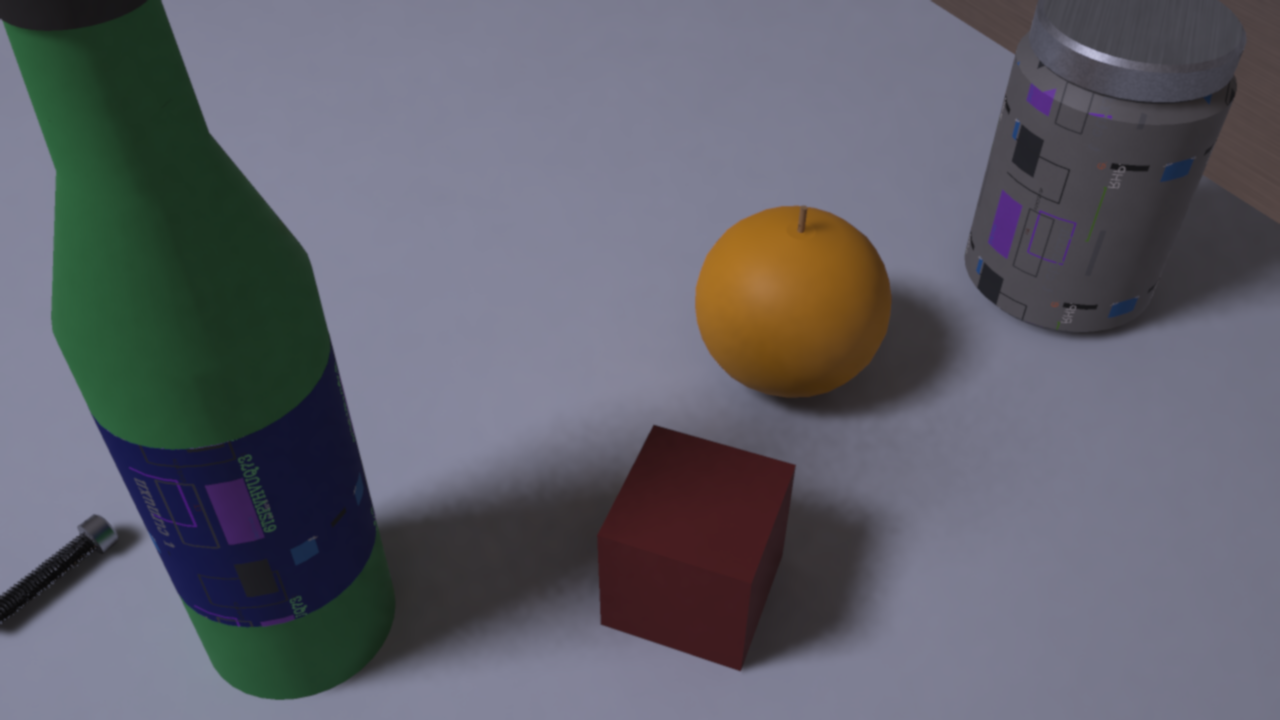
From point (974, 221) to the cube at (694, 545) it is twenty-two centimetres.
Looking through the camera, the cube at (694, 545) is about thirty-three centimetres away.
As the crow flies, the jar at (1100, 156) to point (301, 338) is twenty-eight centimetres.
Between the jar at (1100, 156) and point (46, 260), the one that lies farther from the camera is point (46, 260).
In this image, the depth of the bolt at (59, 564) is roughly thirty-eight centimetres.
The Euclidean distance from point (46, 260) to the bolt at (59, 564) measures eighteen centimetres.
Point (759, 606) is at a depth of thirty-six centimetres.
